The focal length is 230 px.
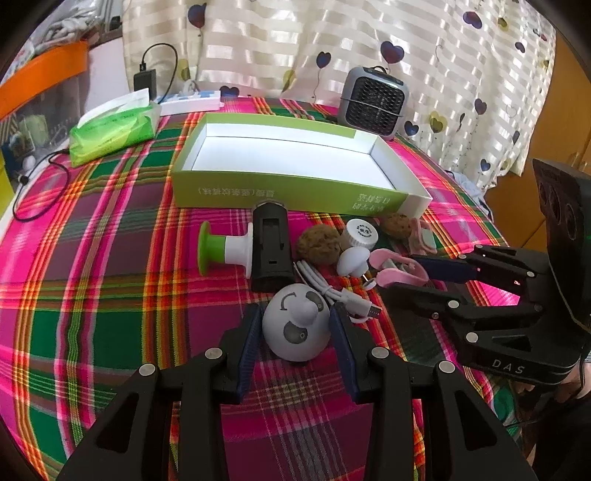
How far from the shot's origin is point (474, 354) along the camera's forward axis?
7.7 centimetres

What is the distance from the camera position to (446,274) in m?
0.146

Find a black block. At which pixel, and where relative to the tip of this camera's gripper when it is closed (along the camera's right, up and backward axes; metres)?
[270,244], offset (-0.015, 0.039, -0.008)

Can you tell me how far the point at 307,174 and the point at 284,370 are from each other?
190mm

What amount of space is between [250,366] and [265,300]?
56 mm

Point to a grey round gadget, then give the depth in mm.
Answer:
(296, 329), 107 mm

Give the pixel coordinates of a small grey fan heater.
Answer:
(373, 100)

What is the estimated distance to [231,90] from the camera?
1.324 feet

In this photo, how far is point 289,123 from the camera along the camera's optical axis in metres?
0.258

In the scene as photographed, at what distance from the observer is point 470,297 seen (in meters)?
0.172

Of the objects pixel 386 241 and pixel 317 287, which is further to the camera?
pixel 386 241

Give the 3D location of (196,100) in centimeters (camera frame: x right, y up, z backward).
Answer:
(-17.7, 26.7, -31.1)

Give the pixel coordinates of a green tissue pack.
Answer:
(111, 133)

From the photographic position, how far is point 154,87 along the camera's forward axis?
11.26 inches

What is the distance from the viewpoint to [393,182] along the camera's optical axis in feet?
0.851

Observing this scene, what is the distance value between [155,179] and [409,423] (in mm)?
252

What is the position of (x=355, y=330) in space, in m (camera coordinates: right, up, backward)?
(0.026, -0.034, -0.092)

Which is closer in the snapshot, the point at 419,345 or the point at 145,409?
the point at 145,409

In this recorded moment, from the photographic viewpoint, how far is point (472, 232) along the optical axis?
24.8 cm

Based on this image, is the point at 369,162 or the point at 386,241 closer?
the point at 386,241

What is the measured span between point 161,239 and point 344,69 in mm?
538
